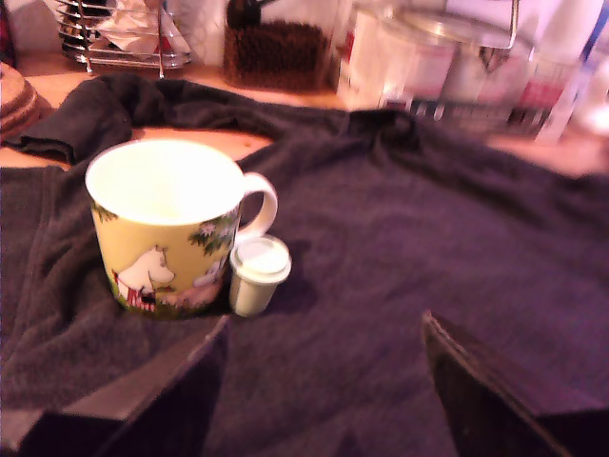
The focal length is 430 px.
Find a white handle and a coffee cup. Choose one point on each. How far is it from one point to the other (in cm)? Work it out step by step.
White handle: pixel (257, 183), depth: about 27.5 cm
Coffee cup: pixel (167, 197), depth: about 27.5 cm
Gap across the image: about 5.8 cm
Depth gap = 27.5 - 27.5 = 0.0 cm
Total distance = sqrt(gap across the image^2 + depth gap^2) = sqrt(5.8^2 + 0.0^2) = 5.8 cm
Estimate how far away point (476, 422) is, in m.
0.094
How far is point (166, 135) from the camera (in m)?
0.450
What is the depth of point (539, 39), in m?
0.710
